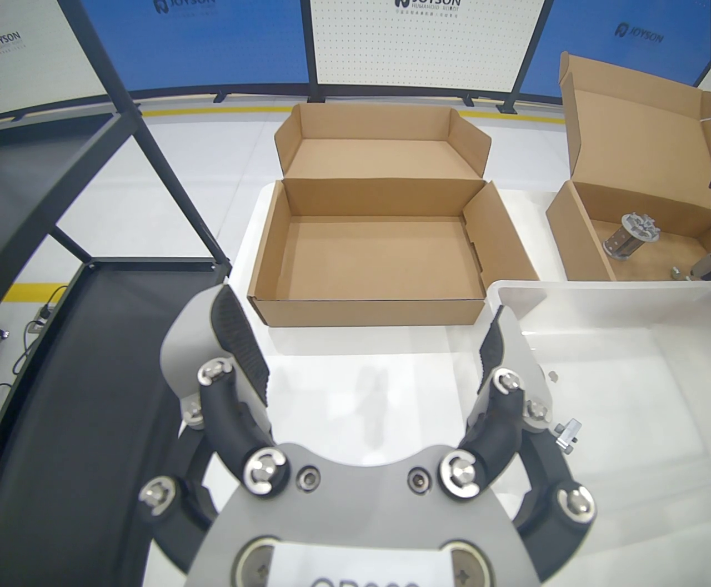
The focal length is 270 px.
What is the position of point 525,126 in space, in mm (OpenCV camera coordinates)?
(1133, -1108, 1669)

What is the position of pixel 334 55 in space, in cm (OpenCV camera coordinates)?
(-10.8, -139.8, 148.8)

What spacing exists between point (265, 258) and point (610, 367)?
17.55 inches

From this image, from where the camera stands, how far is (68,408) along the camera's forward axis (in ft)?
1.380

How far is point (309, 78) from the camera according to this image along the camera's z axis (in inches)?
64.45

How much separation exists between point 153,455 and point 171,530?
450 millimetres

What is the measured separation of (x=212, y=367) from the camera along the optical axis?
0.263 feet

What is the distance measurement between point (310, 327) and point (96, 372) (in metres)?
0.445

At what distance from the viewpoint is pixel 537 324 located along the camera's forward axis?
1.011ft

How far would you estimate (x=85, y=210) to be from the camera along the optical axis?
1209 mm

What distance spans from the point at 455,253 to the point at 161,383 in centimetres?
53.3

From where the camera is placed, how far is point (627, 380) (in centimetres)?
30.4

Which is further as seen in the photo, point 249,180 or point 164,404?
point 249,180

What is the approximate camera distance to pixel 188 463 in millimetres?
74

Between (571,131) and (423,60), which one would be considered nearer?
(571,131)

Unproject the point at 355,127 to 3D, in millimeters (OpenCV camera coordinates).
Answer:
(7, -329, 512)

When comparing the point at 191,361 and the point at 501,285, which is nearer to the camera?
the point at 191,361

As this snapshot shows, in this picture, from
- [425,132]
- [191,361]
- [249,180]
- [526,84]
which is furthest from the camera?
[526,84]

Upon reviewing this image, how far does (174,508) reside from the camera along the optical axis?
6.4cm

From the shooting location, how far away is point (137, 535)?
322 mm

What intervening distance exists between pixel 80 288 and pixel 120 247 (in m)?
0.693

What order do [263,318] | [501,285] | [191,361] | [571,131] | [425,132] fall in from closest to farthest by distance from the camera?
[191,361] → [501,285] → [263,318] → [571,131] → [425,132]

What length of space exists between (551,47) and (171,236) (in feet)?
7.746
